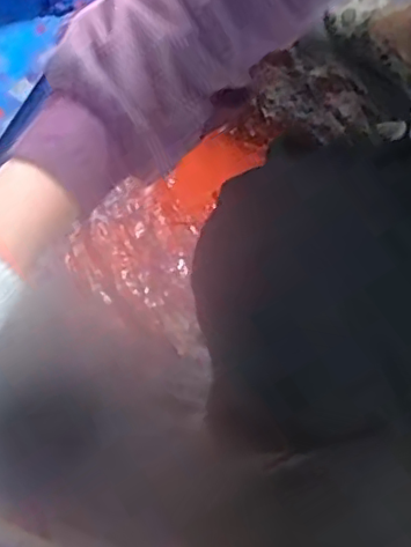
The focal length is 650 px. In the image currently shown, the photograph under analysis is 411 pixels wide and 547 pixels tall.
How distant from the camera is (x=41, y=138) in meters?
0.32

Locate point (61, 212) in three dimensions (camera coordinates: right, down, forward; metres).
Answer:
(-0.072, -0.030, 0.315)

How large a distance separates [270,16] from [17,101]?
9.74 inches

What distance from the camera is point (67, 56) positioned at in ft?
1.04

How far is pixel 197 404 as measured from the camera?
662 mm

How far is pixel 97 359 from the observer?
2.175 ft

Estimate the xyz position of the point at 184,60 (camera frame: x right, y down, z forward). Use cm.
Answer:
(-1.2, -10.4, 32.2)

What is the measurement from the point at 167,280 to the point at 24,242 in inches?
15.76

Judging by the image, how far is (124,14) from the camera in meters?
0.32

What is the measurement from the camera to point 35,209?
30.8 centimetres

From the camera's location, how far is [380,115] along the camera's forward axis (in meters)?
0.79

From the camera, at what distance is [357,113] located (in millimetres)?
781

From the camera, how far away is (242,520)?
0.66 metres

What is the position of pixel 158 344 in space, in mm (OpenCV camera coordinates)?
(-52, 74, 680)
